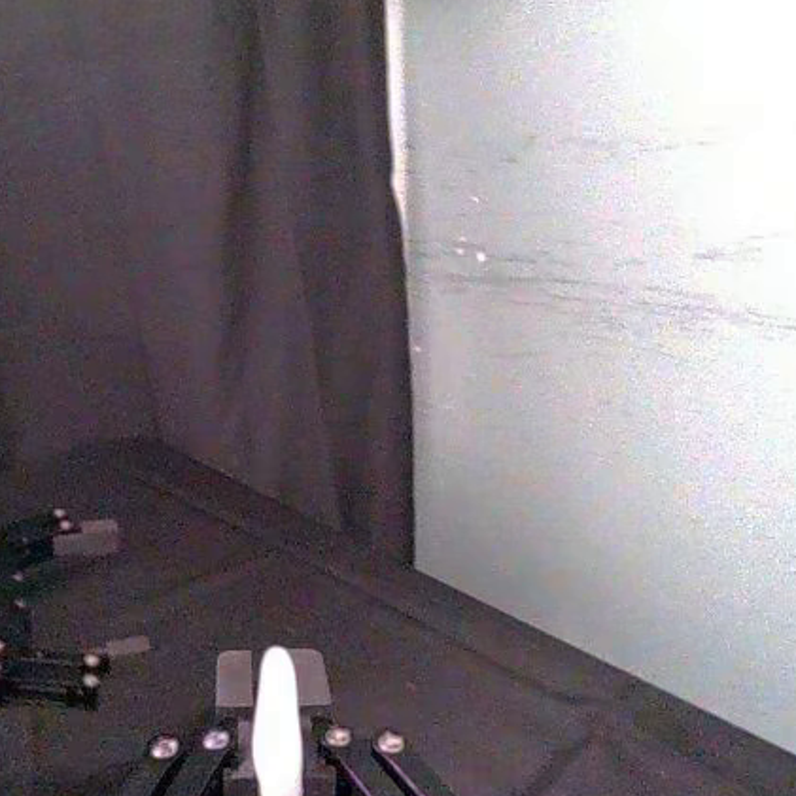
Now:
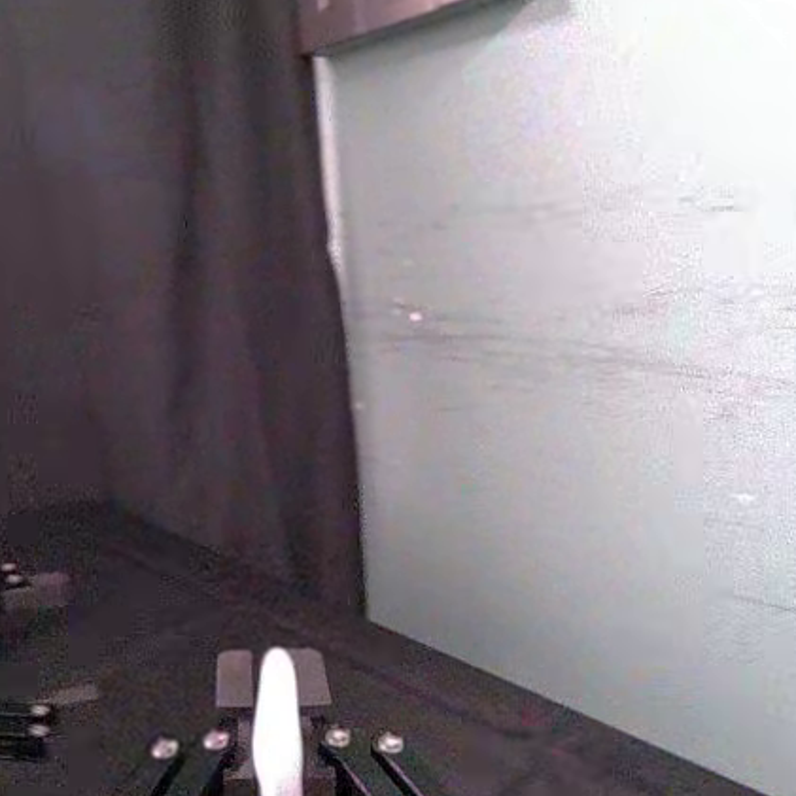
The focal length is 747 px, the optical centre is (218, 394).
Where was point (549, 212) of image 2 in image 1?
[635, 146]
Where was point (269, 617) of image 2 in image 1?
[320, 566]
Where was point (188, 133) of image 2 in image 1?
[246, 55]
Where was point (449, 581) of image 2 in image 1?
[500, 529]
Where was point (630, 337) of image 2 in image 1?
[716, 285]
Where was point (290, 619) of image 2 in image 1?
[340, 569]
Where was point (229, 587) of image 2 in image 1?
[278, 530]
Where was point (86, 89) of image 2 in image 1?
[139, 8]
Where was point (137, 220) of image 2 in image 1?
[190, 149]
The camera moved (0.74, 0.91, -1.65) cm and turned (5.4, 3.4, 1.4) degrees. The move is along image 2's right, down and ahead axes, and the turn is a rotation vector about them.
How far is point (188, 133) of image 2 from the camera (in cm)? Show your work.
In image 1: (246, 55)
Lens distortion: small
Without the rotation = (246, 55) rotated by (-5.4, -3.4, -1.4) degrees = (194, 137)
Parallax in x = 194 − 188 = 6 px, too small to triangulate
Depth by eye ≈ 82.7 cm
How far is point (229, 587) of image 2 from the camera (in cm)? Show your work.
In image 1: (278, 530)
Lens distortion: small
Without the rotation = (278, 530) rotated by (-5.4, -3.4, -1.4) degrees = (239, 603)
Parallax in y = 603 − 587 = 16 px
Pixels from centre = 603 − 394 = 209 px
Depth = (focal length × move down − pixels from centre × move ahead) / parallax = (747 × 0.91 − 209 × (-1.65)) / 16 = (679.77 − (-344.85)) / 16 = 1024.62 / 16 = 64.0 cm
